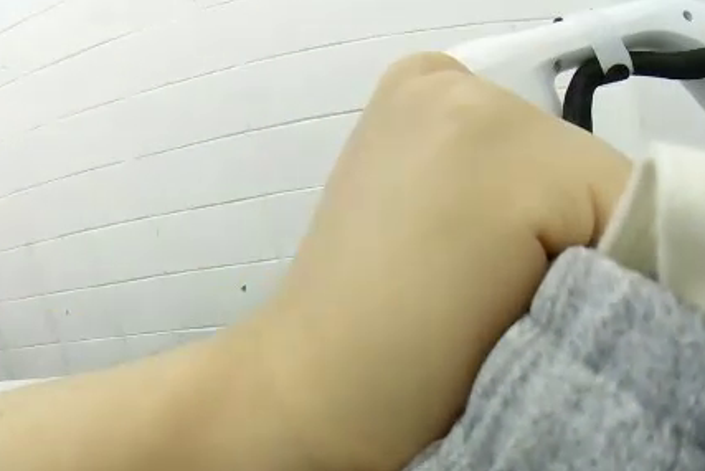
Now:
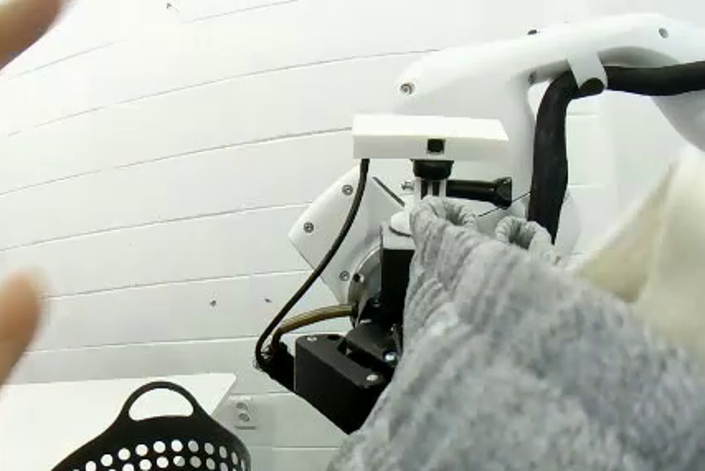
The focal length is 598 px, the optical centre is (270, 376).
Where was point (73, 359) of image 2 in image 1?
[106, 349]
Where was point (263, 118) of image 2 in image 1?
[285, 101]
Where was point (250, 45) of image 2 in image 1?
[268, 29]
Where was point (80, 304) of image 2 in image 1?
[110, 294]
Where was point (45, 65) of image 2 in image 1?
[63, 58]
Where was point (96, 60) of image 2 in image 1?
[114, 51]
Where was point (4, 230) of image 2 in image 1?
[31, 224]
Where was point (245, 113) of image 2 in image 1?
[266, 97]
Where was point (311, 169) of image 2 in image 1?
[336, 150]
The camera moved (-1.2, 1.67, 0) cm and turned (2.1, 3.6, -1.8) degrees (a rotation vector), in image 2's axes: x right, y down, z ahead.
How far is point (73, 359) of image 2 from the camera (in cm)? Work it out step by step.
Same point in image 1: (106, 349)
Lens distortion: too large to triangulate
Depth by eye ≈ 194.9 cm
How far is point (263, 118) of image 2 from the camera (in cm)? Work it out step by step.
Same point in image 1: (285, 101)
Lens distortion: too large to triangulate
Depth by eye ≈ 158.2 cm
